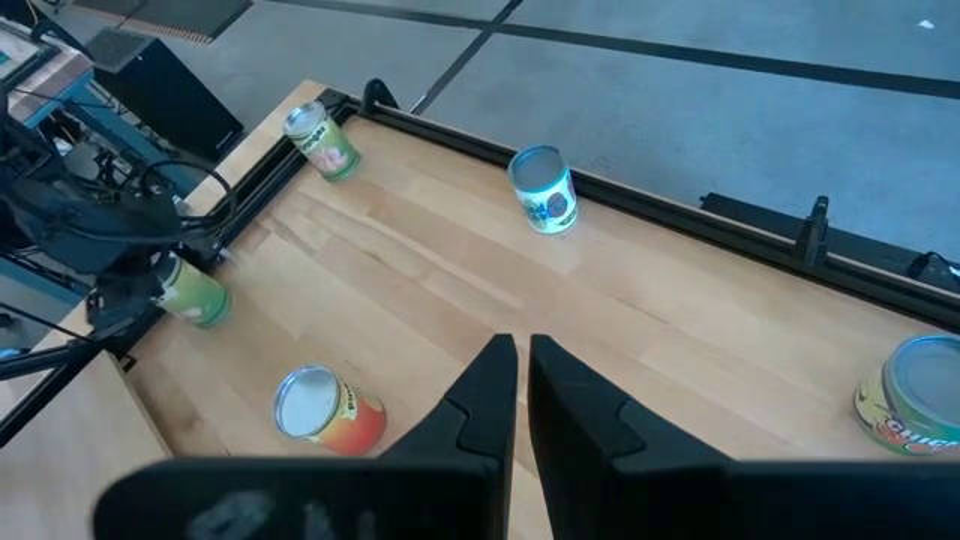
The can at <537, 170>: how wide? Tell me briefly.
Looks like 5.7 cm.
Need depth of the can at <537, 170> from the camera. Tell me briefly.
Depth: 52.2 cm.
In the real world, how long is the can at <537, 170>? Tell me briefly.
Estimated 9.9 cm.
